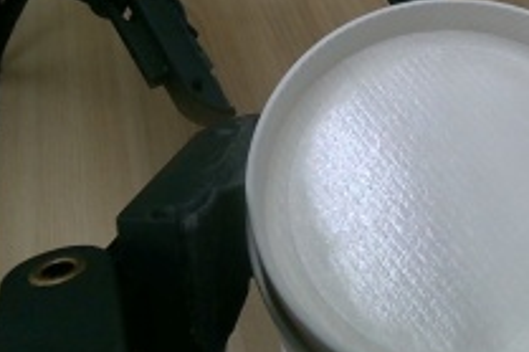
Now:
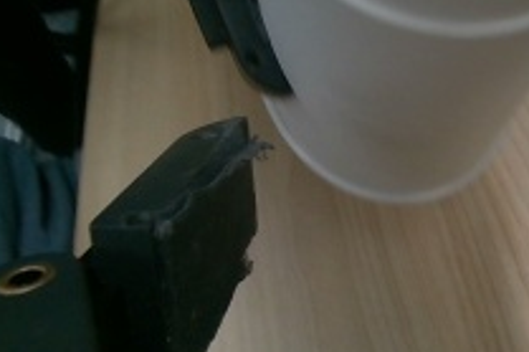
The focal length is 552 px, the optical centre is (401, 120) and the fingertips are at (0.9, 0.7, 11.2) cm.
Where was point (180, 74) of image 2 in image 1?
[94, 116]
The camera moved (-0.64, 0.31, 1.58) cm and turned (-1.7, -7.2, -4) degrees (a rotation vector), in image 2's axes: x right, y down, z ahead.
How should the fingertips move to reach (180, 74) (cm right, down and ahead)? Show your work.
In image 1: (94, 116)
Lens distortion: small
With the camera's turn undone = (94, 116) rotated by (1.7, 7.2, 4) degrees = (180, 82)
Parallax in y = 82 - 74 = 8 px, too small to triangulate
Estimated depth ≈ 32.4 cm
Right of the camera = (x - centre x) * depth / focal length = (180 - 401) * 32.4 / 552 = -13.0 cm
Down from the camera = (y - centre y) * depth / focal length = (74 - 120) * 32.4 / 552 = -2.7 cm
From the fingertips = (right, down, depth) - fingertips = (-13.0, -2.7, 32.4) - (0.9, 0.7, 11.2) = (-13.9, -3.4, 21.2) cm
Between the fingers? no
